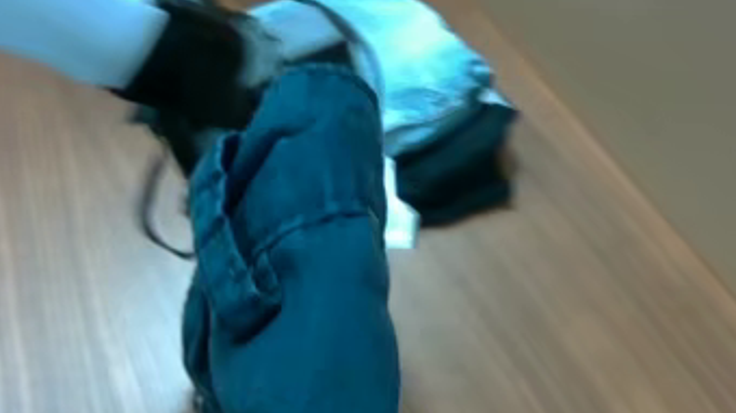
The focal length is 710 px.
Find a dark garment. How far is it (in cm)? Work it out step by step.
Location: (451, 176)
Edges: (445, 134), (489, 206)
Span in pixels = sqrt((489 - 445)^2 + (206 - 134)^2) = 84 px
True span: about 8.1 cm
Depth = focal length * true span / span in pixels = 710 * 8.1 / 84 = 68.5 cm
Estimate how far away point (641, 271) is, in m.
0.66
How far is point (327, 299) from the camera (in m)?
0.11
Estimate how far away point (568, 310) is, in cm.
62.5
